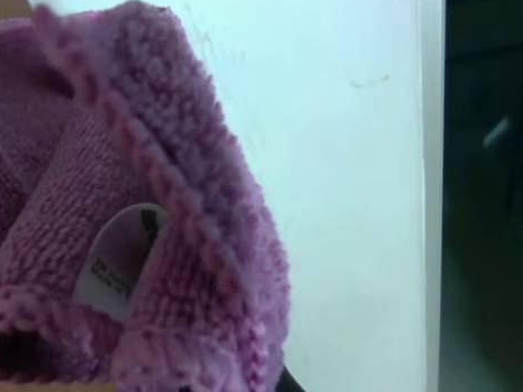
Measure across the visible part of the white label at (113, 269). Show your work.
Physical size ≈ 2.5 cm
Edge pixels: (97, 309), (141, 203)
Size in pixels = √((141 - 97)² + (309 - 203)²) = 115 px
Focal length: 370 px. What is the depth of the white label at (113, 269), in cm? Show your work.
Depth = focal length × physical size / size in pixels = 370 × 2.5 / 115 = 8.0 cm
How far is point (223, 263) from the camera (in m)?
0.071
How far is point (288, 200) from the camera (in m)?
0.483
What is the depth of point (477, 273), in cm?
233.0
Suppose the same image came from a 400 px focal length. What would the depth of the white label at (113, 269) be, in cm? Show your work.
Depth = focal length × physical size / size in pixels = 400 × 2.5 / 115 = 8.7 cm
